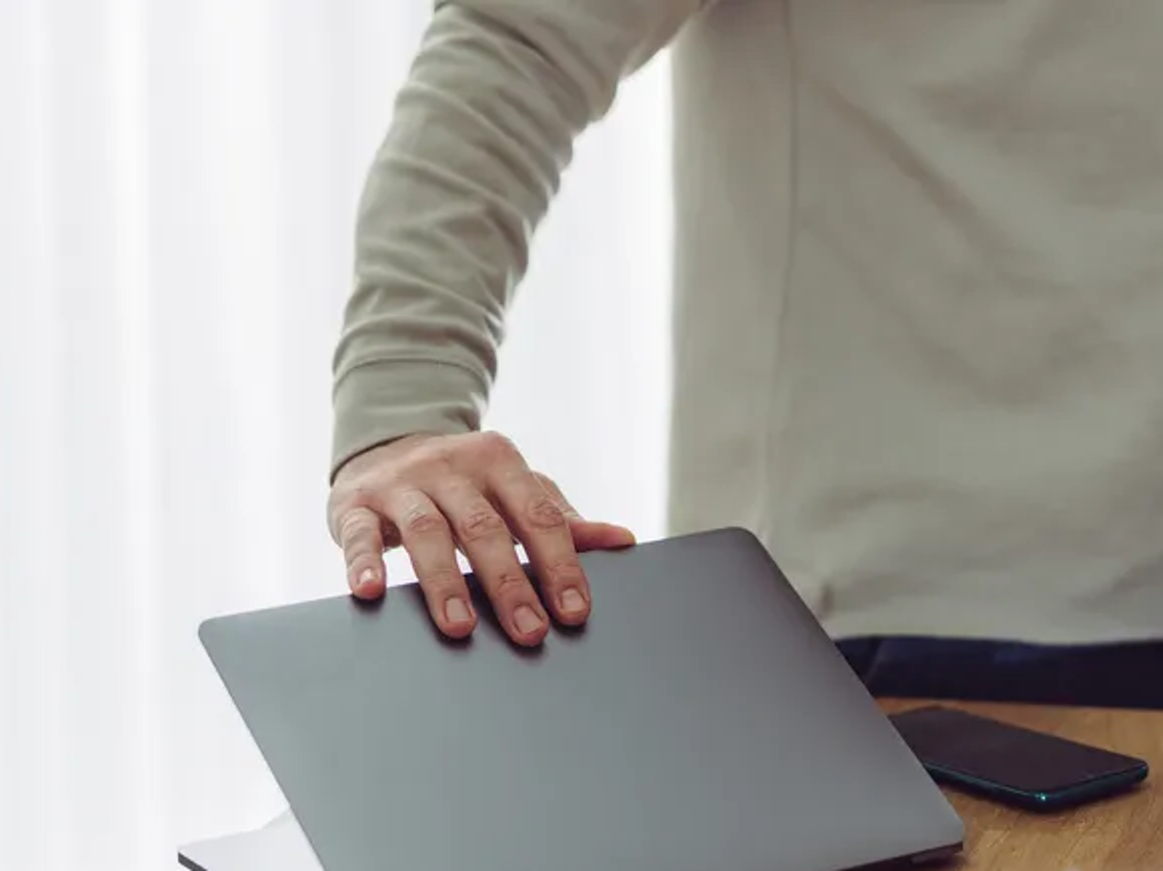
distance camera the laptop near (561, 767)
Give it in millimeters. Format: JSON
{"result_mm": 1461}
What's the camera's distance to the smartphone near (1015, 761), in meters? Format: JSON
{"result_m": 1.620}
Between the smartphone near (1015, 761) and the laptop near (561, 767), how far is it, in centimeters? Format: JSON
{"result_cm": 26.2}
